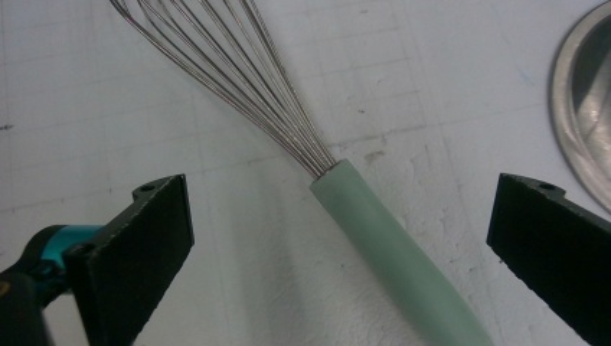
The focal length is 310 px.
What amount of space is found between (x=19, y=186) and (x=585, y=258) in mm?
222

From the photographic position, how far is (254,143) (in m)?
0.163

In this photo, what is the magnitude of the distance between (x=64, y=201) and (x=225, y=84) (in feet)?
0.328

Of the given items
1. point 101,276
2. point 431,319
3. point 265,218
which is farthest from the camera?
point 265,218

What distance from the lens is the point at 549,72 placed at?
17.4 centimetres

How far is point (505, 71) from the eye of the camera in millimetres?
173

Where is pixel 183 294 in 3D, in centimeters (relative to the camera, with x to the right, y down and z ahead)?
(-5.8, 5.9, 14.9)

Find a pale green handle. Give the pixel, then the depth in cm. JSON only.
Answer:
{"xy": [389, 248], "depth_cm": 13.8}

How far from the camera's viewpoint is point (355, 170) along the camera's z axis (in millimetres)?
149

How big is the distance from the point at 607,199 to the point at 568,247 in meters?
0.131

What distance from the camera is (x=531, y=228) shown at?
3.10 inches

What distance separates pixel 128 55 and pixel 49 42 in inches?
1.72

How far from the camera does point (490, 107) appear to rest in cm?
16.9

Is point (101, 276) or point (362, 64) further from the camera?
point (362, 64)

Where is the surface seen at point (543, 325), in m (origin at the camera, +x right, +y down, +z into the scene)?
(0.116, 0.074, 0.151)

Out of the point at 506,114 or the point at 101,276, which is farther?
the point at 506,114

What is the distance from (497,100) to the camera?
0.557 ft

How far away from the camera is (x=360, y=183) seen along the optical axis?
0.144m
